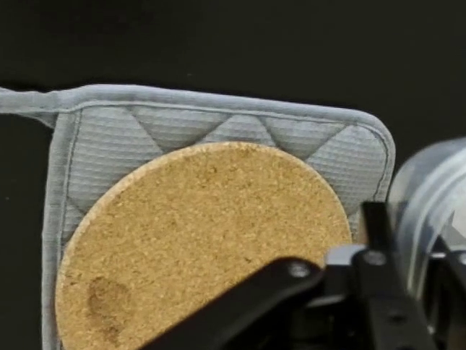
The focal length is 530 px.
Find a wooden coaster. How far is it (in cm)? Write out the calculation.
Pixel: (225, 207)
Edge pixels: (55, 303), (317, 172)
Size in pixels = sqrt((317 - 55)^2 + (303 - 172)^2) = 293 px
Real size ≈ 16.1 cm
Distance = focal length * real size / size in pixels = 530 * 16.1 / 293 = 29.1 cm
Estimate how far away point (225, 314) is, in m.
0.10
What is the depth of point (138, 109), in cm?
27.2
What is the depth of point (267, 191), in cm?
30.9
